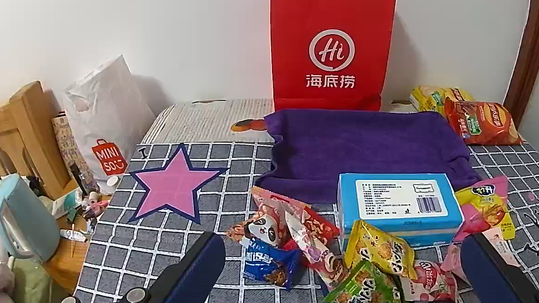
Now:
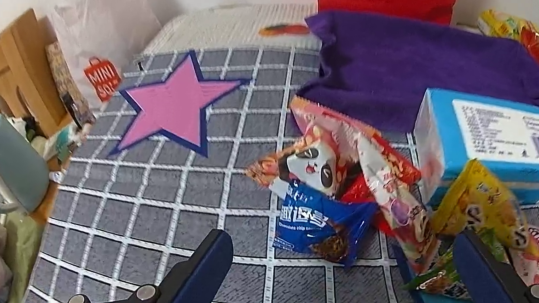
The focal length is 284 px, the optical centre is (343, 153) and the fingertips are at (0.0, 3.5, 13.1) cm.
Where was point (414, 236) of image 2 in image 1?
[324, 268]
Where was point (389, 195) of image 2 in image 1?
[306, 244]
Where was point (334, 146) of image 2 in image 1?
[276, 217]
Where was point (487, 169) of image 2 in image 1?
[370, 225]
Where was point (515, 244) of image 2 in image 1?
[394, 271]
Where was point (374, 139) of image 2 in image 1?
[304, 210]
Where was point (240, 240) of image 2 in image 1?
[223, 275]
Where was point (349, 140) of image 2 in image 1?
[286, 212]
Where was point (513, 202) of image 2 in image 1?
[389, 244]
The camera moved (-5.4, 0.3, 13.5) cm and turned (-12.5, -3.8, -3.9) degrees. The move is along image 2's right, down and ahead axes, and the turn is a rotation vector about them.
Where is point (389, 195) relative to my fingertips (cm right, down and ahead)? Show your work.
Match in image 1: (306, 244)
Lens distortion: too large to triangulate
Depth ≈ 17.6 cm
Right of the camera = (x − centre x) × depth / focal length = (389 − 343) × 17.6 / 284 = 2.9 cm
Down from the camera = (y − centre y) × depth / focal length = (195 − 153) × 17.6 / 284 = 2.6 cm
From the fingertips = (right, down, depth) − fingertips = (2.9, 2.6, 17.6) − (0.0, 3.5, 13.1) = (2.9, -0.9, 4.5) cm
Would the fingertips close on that exact spot? no
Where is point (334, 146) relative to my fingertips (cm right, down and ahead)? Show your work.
Match in image 1: (276, 217)
Lens distortion: too large to triangulate
Depth ≈ 20.1 cm
Right of the camera = (x − centre x) × depth / focal length = (334 − 343) × 20.1 / 284 = -0.6 cm
Down from the camera = (y − centre y) × depth / focal length = (146 − 153) × 20.1 / 284 = -0.5 cm
From the fingertips = (right, down, depth) − fingertips = (-0.6, -0.5, 20.1) − (0.0, 3.5, 13.1) = (-0.6, -4.0, 7.0) cm
Would the fingertips close on that exact spot? no
